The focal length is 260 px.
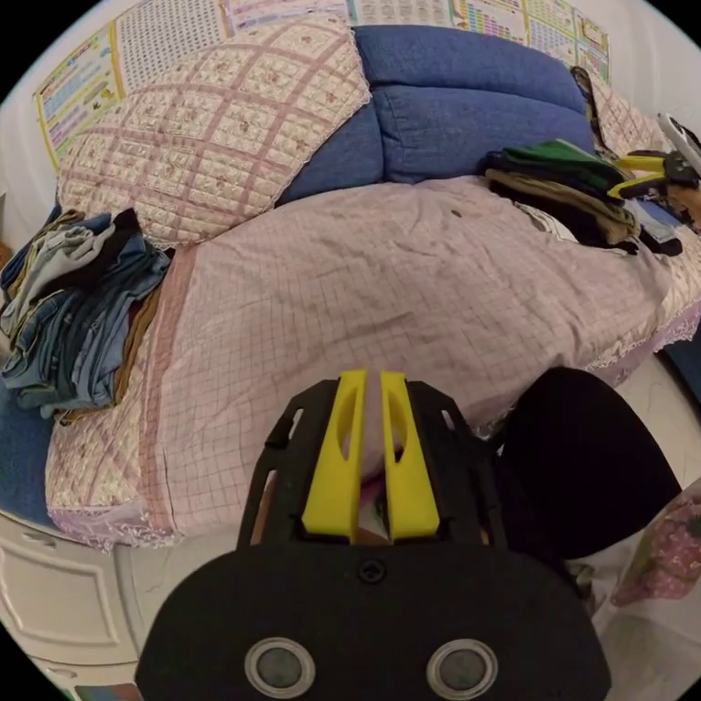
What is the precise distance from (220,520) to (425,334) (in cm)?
43.6

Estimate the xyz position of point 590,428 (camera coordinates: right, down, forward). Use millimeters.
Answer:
(302, 92, 224)

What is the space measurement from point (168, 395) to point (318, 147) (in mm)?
829

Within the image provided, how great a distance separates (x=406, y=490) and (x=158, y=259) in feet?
3.185

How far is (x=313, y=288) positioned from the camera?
1.771ft

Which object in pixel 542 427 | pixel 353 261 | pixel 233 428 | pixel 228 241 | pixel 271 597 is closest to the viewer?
pixel 271 597

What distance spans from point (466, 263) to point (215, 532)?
69.3cm

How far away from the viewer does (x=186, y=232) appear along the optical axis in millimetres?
757

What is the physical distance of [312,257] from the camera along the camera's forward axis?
2.015 feet

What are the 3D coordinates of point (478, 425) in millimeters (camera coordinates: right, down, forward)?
(191, 111, 345)

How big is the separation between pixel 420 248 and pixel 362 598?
62.9 cm

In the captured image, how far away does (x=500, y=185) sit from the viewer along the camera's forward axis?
75.3 cm

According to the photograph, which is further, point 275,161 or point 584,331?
point 275,161

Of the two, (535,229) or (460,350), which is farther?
(535,229)

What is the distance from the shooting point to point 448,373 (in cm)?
36.3

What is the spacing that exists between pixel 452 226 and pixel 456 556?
0.734 meters

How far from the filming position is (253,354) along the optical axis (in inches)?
17.77

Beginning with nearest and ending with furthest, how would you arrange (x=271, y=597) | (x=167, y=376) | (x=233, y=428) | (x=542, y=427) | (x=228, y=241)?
(x=271, y=597), (x=542, y=427), (x=233, y=428), (x=167, y=376), (x=228, y=241)

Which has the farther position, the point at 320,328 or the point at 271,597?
the point at 320,328

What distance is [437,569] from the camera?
0.041m

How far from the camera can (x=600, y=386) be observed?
26.1 centimetres

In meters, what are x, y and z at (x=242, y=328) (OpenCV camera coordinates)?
(-0.220, -0.046, 0.501)

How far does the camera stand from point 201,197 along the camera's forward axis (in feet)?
2.295
